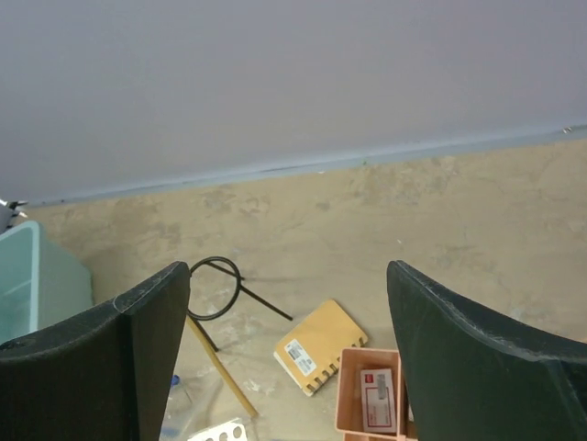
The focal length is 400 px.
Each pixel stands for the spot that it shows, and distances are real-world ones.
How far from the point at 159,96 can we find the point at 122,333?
573mm

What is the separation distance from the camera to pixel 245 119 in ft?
2.06

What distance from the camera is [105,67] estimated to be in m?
0.56

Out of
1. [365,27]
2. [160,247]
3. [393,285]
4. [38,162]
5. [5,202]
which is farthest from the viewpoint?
[5,202]

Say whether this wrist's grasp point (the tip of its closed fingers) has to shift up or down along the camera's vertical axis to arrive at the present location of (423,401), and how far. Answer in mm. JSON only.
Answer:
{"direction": "down", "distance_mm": 32}

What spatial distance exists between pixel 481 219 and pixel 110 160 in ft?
2.10

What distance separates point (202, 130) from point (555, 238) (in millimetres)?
535

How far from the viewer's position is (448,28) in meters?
0.47

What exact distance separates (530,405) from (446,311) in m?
0.03

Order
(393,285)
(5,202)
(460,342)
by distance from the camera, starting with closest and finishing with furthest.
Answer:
(460,342), (393,285), (5,202)

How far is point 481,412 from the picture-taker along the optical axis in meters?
0.07

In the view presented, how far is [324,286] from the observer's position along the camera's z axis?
57.1 cm

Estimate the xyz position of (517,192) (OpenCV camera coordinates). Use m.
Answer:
(0.313, -0.039, 0.555)

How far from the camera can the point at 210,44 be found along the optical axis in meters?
0.52

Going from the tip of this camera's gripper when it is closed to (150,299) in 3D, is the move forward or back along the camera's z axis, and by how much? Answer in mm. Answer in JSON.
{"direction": "back", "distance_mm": 43}

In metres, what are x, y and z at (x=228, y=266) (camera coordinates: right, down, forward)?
(-0.104, 0.074, 0.640)

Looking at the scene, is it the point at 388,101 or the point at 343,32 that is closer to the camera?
the point at 343,32

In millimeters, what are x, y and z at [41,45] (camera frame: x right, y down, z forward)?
(-338, -234, 530)

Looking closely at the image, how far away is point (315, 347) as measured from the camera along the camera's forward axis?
51.9cm

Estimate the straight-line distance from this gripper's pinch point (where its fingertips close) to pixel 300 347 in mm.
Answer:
406

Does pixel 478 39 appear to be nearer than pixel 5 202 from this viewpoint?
Yes

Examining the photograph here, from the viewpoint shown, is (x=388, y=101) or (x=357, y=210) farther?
(x=357, y=210)

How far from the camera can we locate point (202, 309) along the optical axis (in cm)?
61.3

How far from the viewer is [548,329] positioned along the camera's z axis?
45.9cm

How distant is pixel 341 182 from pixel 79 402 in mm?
604

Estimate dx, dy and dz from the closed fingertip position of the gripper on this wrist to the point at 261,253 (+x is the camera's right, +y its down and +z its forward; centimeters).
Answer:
(-4.8, 3.4, 48.2)

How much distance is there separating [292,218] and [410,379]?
0.53 m
